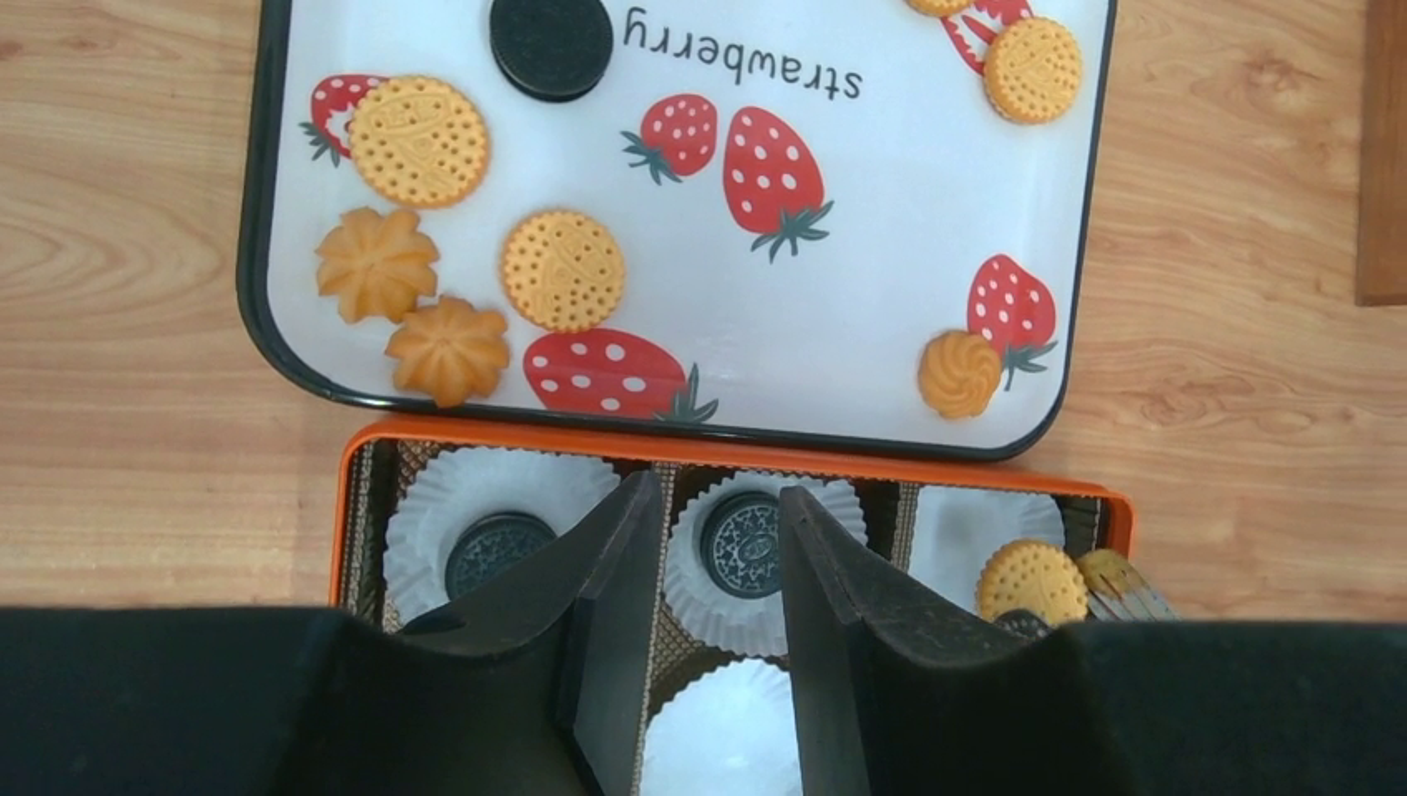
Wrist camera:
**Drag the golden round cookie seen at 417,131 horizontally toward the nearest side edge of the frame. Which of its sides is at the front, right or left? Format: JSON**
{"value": "left"}

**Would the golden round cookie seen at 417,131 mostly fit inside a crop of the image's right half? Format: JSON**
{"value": "no"}

